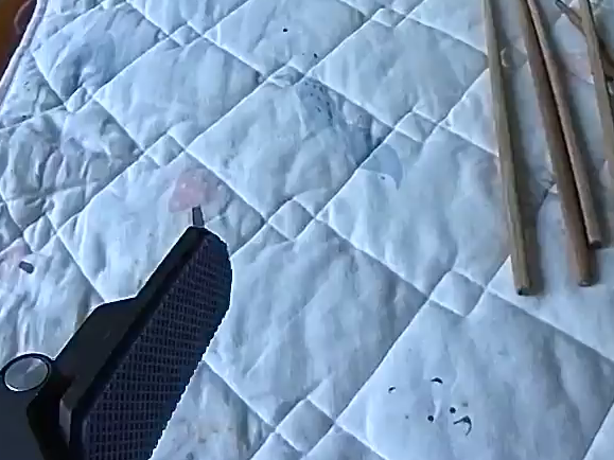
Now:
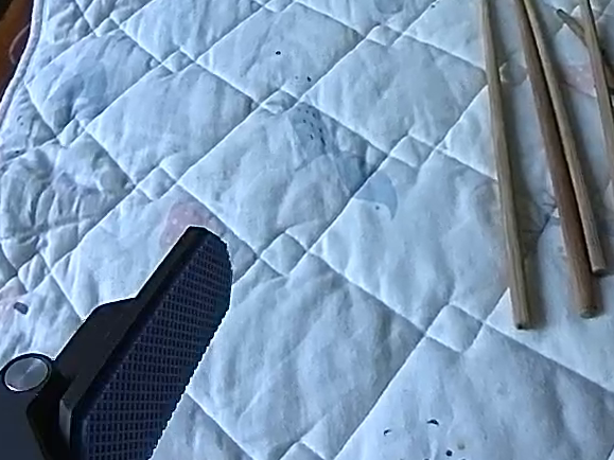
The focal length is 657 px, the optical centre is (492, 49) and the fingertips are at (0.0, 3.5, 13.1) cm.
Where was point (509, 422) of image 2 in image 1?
[510, 382]
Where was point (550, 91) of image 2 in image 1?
[550, 76]
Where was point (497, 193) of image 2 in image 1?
[499, 168]
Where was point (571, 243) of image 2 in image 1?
[568, 216]
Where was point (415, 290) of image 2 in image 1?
[419, 257]
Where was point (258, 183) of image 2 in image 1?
[266, 152]
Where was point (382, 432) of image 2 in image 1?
[387, 390]
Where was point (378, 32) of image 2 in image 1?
[382, 14]
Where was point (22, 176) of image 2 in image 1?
[30, 139]
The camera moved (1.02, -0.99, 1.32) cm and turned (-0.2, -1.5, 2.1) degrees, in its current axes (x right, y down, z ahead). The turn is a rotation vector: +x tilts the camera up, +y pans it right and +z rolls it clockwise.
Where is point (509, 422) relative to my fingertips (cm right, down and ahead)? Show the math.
Match in image 1: (510, 382)
Lens distortion: too large to triangulate
Depth by eye ≈ 19.3 cm
Right of the camera ≈ 0.6 cm
Down from the camera ≈ 12.4 cm
Offset = (right, down, depth) - fingertips = (0.6, 12.4, 19.3) - (0.0, 3.5, 13.1) = (0.6, 8.9, 6.2) cm
Between the fingers? no
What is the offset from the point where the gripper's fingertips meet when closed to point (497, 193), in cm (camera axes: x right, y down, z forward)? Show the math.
Match in image 1: (499, 168)
Lens distortion: small
Corrected for the turn = (499, 168) rotated by (0.2, 1.5, -2.1) degrees = (521, 165)
Disparity in y = 165 - 193 = -28 px
Pixels from centre = 165 - 49 = 116 px
Depth = (focal length * move down - pixels from centre * move ahead) / disparity = (657 * (-0.99) - 116 * 1.32) / (-28) = (-650.43 - 153.12) / (-28) = -803.55 / (-28) = 28.7 cm
Right of the camera = (x - centre x) * depth / focal length = (497 - 492) * 28.7 / 657 = 0.2 cm
Down from the camera = (y - centre y) * depth / focal length = (193 - 49) * 28.7 / 657 = 6.3 cm
Offset = (right, down, depth) - fingertips = (0.2, 6.3, 28.7) - (0.0, 3.5, 13.1) = (0.2, 2.8, 15.6) cm
Between the fingers? no
